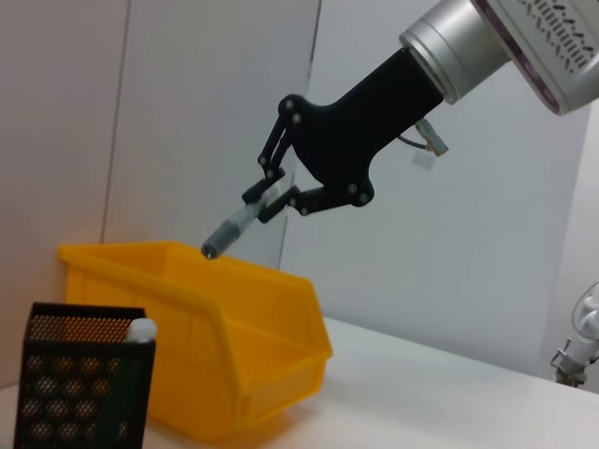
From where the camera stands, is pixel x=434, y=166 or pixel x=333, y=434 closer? Pixel x=333, y=434
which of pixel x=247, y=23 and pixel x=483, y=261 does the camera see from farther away Pixel x=483, y=261
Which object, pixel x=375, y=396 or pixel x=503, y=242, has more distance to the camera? Pixel x=503, y=242
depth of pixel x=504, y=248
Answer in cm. 80.8cm
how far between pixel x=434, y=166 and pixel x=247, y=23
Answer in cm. 33.4cm
